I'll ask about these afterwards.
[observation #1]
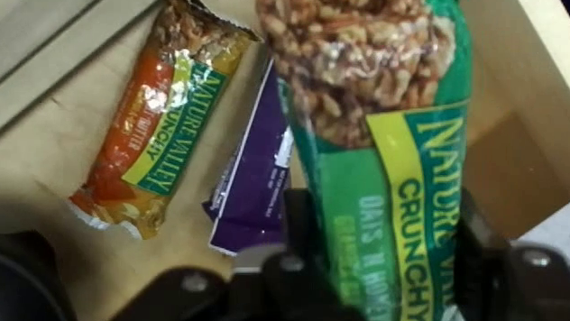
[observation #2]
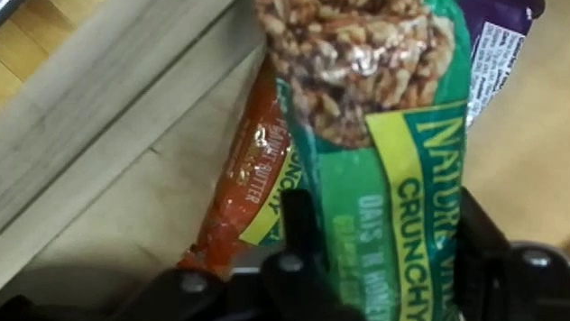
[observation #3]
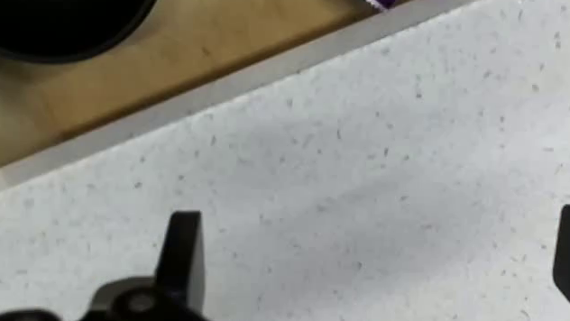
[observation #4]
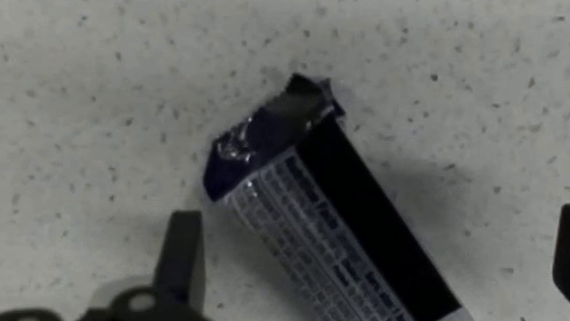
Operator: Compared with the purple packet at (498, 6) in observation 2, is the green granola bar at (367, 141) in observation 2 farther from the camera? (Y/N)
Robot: N.
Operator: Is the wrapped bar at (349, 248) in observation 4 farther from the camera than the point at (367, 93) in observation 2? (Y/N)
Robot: Y.
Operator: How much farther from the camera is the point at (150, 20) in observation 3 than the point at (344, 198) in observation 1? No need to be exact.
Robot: 24 cm.
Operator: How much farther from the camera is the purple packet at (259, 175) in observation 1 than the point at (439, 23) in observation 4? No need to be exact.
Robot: 14 cm.
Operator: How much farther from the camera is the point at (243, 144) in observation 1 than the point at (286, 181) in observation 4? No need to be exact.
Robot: 14 cm.
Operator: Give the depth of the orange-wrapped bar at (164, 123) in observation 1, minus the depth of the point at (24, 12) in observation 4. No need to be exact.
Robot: 12 cm.
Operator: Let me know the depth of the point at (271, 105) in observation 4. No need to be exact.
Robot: 18 cm.
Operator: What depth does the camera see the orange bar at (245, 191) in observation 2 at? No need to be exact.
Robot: 25 cm.
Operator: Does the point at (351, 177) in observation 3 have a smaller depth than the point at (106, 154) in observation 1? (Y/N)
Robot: Y.
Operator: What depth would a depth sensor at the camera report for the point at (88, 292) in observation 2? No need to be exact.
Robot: 29 cm.
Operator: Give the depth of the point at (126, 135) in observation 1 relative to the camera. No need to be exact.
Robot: 30 cm.
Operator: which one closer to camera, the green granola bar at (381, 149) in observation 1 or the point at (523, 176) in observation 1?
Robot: The green granola bar at (381, 149) in observation 1.
